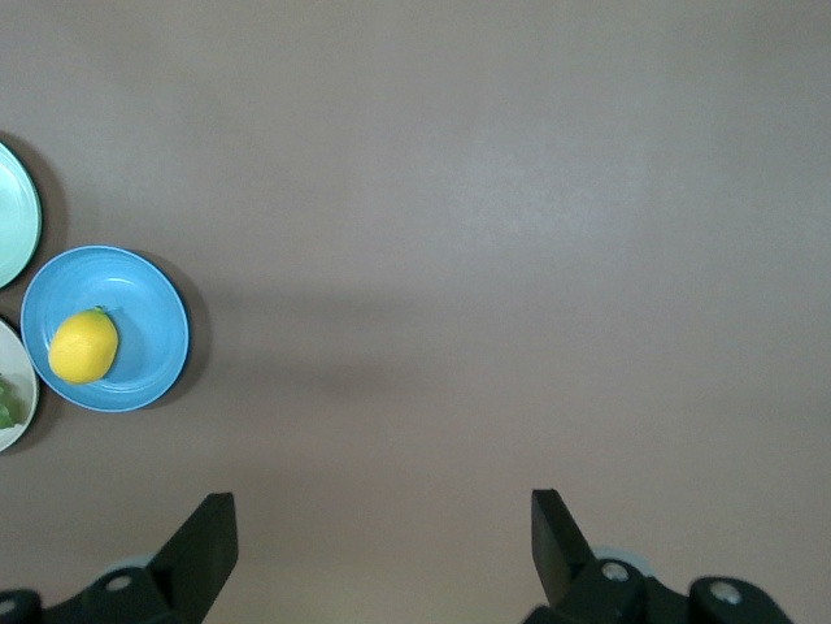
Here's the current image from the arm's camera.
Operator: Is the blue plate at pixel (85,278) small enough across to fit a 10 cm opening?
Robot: no
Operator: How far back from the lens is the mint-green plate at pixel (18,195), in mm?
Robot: 565 mm
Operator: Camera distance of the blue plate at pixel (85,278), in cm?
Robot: 58.7 cm
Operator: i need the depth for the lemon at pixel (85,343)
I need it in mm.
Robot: 545 mm
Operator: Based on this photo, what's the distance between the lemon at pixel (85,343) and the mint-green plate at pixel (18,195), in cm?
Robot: 19.0 cm
